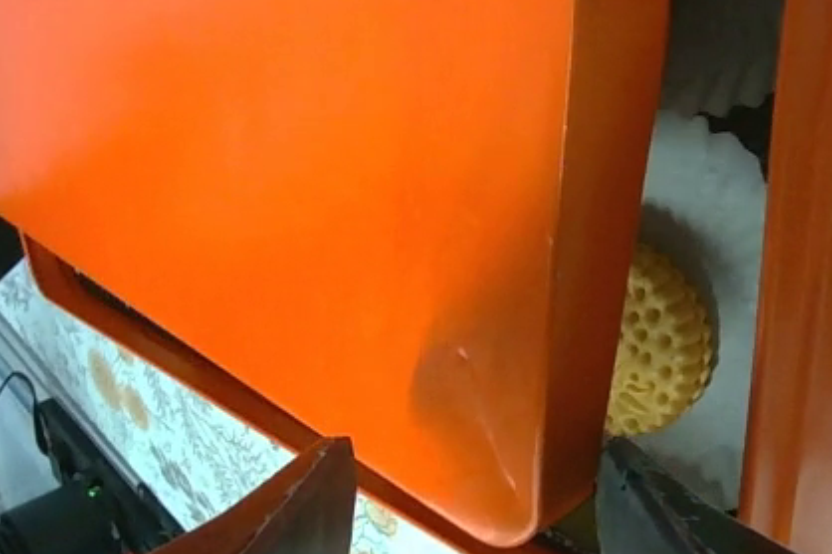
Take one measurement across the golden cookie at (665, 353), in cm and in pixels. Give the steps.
Real size: about 4.0 cm
Edge pixels: (653, 432), (680, 268)
Size in pixels = sqrt((680 - 653)^2 + (432 - 268)^2) = 166 px
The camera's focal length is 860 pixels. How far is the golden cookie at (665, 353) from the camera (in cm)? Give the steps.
Distance = focal length * real size / size in pixels = 860 * 4.0 / 166 = 20.7 cm
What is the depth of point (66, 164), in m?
0.233
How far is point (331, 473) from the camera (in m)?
0.128
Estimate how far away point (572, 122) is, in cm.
11.4
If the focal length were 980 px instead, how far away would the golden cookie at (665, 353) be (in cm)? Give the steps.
Distance = focal length * real size / size in pixels = 980 * 4.0 / 166 = 23.6 cm
